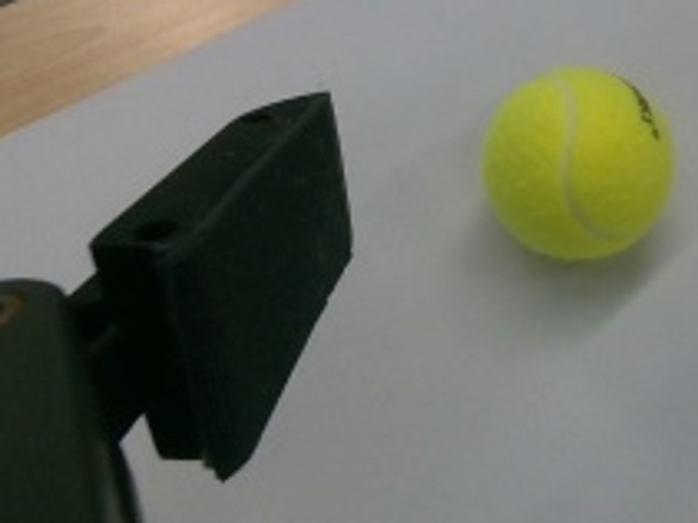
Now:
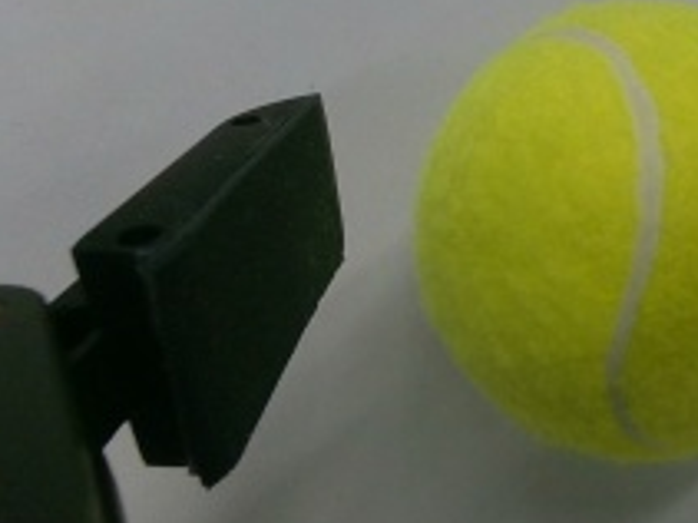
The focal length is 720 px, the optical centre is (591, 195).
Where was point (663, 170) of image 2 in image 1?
[576, 108]
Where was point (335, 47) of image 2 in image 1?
[432, 129]
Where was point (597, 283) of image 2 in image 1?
[556, 146]
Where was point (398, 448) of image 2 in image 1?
[473, 293]
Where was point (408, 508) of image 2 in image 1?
[480, 318]
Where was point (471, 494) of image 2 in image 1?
[510, 312]
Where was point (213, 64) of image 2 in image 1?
[374, 138]
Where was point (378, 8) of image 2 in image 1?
[452, 111]
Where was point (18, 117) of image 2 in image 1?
hidden
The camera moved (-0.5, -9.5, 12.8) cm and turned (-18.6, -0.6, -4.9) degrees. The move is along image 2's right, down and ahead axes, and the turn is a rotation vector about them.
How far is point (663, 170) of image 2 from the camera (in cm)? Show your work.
In image 1: (576, 108)
Lens distortion: small
With the camera's turn undone = (576, 108) rotated by (18.6, 0.6, 4.9) degrees = (601, -149)
Disparity in y = -149 - 170 = -319 px
Pixels from centre = -149 - 195 = -344 px
Depth = (focal length * move down - pixels from centre * move ahead) / disparity = (720 * (-9.5) - (-344) * 12.8) / (-319) = (-6840 - (-4403.2)) / (-319) = -2436.8 / (-319) = 7.6 cm
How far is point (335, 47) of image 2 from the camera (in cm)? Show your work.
In image 1: (432, 129)
Lens distortion: small
With the camera's turn undone = (432, 129) rotated by (18.6, 0.6, 4.9) degrees = (443, -137)
Disparity in y = -137 - 47 = -184 px
Pixels from centre = -137 - 195 = -332 px
Depth = (focal length * move down - pixels from centre * move ahead) / disparity = (720 * (-9.5) - (-332) * 12.8) / (-184) = (-6840 - (-4249.6)) / (-184) = -2590.4 / (-184) = 14.1 cm
